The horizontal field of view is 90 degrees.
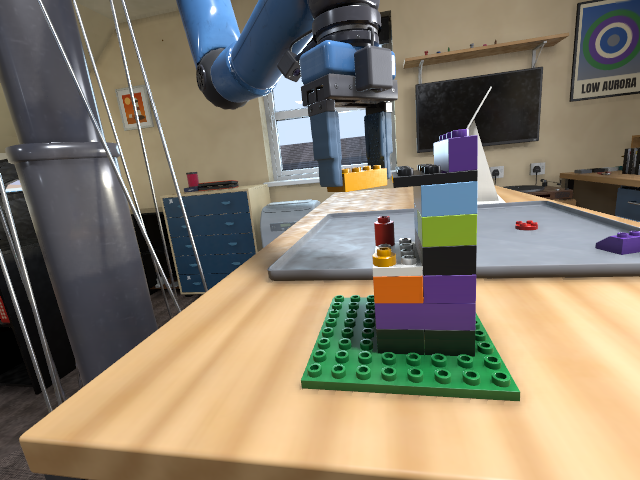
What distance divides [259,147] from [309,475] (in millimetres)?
2798

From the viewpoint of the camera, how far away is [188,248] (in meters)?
2.60

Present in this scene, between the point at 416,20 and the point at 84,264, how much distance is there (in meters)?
2.61

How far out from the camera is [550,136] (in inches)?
92.07

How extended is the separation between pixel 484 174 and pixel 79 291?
953 millimetres

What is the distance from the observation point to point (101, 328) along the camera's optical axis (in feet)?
2.20

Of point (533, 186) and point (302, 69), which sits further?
point (533, 186)

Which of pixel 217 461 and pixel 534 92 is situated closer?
pixel 217 461

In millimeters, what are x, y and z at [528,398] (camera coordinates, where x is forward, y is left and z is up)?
(182, -118, -90)

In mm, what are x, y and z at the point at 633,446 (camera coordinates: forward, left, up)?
(148, -145, -95)

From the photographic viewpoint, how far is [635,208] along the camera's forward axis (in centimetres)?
167.5

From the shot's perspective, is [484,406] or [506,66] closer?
[484,406]

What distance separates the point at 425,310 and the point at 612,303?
0.19 m

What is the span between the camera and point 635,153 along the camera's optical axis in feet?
6.01

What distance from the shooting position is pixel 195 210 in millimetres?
2500

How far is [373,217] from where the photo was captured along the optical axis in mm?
755

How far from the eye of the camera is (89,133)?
63.3 cm

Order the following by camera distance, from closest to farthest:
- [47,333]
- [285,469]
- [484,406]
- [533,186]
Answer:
[285,469], [484,406], [47,333], [533,186]

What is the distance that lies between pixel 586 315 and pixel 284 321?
0.831 feet

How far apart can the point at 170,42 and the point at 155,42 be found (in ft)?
0.46

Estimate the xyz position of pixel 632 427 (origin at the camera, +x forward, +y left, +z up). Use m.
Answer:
(0.158, -0.154, -0.092)

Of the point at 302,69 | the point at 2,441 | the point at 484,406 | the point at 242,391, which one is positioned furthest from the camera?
the point at 2,441

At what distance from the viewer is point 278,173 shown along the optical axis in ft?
9.51
